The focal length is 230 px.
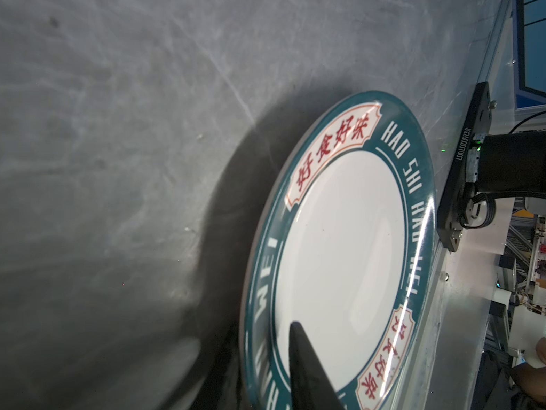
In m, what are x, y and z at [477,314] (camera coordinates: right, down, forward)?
(0.398, 0.199, 0.469)

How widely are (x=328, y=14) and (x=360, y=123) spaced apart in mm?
51

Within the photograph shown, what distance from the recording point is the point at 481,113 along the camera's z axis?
0.300 m

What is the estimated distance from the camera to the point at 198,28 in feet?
0.245

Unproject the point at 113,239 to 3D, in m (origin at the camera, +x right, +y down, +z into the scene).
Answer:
(-0.046, 0.009, 0.066)

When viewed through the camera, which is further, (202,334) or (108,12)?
(202,334)

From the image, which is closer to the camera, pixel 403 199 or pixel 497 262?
pixel 403 199

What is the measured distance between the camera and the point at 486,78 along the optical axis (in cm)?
33.0

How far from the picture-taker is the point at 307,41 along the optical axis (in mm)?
106

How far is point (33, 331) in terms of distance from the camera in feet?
0.188

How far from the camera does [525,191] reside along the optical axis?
0.250 meters

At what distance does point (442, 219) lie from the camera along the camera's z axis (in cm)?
25.2

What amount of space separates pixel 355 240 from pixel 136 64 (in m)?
0.126

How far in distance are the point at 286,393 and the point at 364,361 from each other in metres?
0.081

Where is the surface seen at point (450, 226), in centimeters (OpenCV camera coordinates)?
(19.7, 2.3, 26.6)

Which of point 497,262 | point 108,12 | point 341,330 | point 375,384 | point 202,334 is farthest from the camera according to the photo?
point 497,262

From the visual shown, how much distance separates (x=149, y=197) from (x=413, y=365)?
0.985 feet

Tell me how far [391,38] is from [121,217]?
0.602 ft

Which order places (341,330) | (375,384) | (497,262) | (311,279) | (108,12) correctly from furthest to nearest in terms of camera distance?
(497,262), (375,384), (341,330), (311,279), (108,12)

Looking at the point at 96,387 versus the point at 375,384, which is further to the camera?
the point at 375,384

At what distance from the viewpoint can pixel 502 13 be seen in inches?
13.80

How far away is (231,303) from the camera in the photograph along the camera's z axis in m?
0.095

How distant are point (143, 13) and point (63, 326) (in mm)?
83
